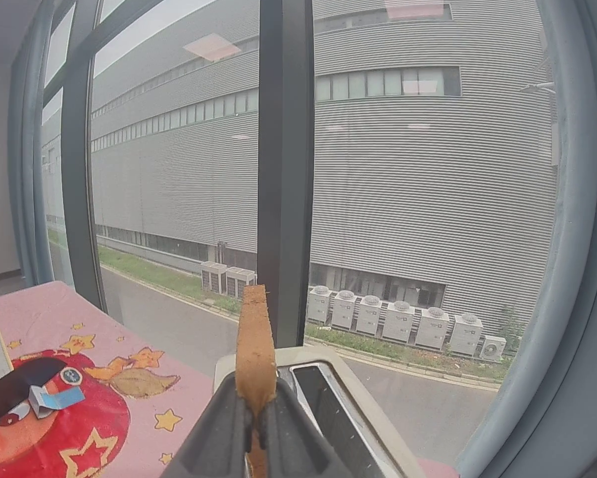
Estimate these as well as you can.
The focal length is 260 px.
<question>The spot at <349, 323> is it farther from camera than the spot @ <362, 469>? Yes or no?</question>
<answer>yes</answer>
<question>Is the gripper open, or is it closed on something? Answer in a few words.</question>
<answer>Closed on a brown strip</answer>
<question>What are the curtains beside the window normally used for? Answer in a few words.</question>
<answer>Blocking light and giving privacy</answer>
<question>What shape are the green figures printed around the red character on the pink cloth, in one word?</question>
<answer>Yellow</answer>
